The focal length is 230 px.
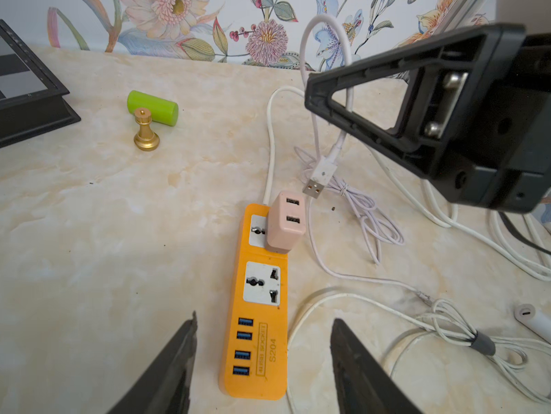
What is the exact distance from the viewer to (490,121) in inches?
3.88

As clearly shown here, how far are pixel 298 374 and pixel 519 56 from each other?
0.240m

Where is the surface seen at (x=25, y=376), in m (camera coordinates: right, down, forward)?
(-0.178, 0.113, 0.158)

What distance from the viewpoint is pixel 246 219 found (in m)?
0.236

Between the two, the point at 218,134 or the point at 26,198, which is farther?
the point at 218,134

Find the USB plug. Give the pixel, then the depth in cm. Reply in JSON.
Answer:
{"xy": [315, 182], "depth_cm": 15.4}

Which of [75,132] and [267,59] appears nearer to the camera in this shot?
[75,132]

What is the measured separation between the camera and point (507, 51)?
0.295 ft

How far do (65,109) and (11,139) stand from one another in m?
0.060

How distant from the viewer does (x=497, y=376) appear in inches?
10.64

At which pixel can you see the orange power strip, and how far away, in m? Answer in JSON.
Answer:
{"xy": [278, 358], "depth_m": 0.184}

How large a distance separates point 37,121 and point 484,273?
607 mm

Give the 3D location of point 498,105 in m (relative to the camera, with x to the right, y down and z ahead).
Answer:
(0.089, -0.038, 0.095)

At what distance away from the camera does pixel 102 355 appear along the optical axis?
17.6 cm

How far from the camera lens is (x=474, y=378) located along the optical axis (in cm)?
26.1

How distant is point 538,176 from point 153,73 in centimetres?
44.9

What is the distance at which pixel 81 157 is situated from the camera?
25.4cm

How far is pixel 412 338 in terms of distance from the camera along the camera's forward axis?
0.264m

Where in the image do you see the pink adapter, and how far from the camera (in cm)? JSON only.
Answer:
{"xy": [286, 223], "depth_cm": 19.8}

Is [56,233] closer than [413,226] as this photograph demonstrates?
Yes
